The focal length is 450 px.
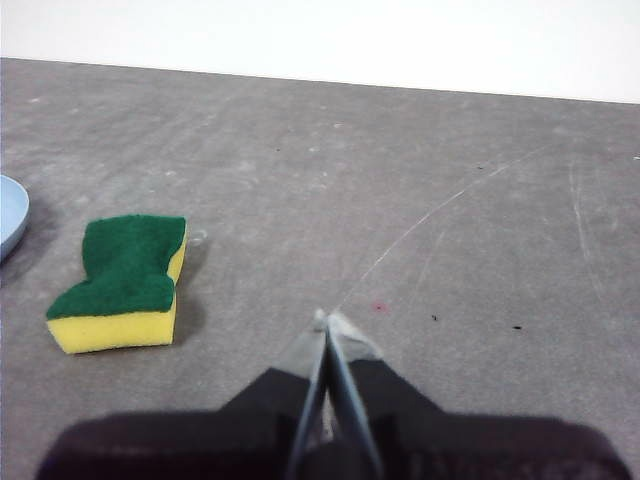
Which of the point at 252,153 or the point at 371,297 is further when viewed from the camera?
the point at 252,153

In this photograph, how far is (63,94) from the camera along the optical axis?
653mm

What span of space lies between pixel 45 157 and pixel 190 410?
0.377 m

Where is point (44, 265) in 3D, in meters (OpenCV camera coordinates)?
(-0.210, 0.020, 0.336)

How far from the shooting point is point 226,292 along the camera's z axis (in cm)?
31.7

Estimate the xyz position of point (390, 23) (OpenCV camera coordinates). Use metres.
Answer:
(0.096, -0.329, 0.693)

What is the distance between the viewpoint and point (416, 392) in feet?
0.289

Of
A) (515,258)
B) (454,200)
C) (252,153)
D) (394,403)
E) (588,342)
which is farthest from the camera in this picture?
(252,153)

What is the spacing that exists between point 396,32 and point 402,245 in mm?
462

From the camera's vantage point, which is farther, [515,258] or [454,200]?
[454,200]

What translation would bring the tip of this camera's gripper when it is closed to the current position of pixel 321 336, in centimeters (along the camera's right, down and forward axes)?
(-0.1, -0.2, -2.2)

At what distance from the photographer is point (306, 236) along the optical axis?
37.7 centimetres

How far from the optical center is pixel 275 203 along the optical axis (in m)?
0.420

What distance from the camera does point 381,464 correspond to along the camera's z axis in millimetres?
69

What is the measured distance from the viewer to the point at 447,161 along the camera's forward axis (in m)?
0.508

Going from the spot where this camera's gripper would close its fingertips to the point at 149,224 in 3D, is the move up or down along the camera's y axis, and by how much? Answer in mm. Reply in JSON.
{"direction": "up", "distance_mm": 36}

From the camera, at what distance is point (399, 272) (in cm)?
34.2

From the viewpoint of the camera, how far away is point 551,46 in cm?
67.5

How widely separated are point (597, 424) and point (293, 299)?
19.2cm

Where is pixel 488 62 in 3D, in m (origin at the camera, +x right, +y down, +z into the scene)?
(0.248, -0.273, 0.701)

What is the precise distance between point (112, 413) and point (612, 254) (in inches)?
14.85

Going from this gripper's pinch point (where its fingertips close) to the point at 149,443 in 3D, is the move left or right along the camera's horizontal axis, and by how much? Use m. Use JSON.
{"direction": "left", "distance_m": 0.021}

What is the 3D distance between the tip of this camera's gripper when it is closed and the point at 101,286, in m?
0.182

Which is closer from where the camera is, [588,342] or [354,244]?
[588,342]

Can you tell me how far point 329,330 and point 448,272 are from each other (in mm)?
244

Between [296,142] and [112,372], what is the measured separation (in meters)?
0.350

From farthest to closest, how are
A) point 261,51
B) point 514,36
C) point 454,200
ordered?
1. point 261,51
2. point 514,36
3. point 454,200
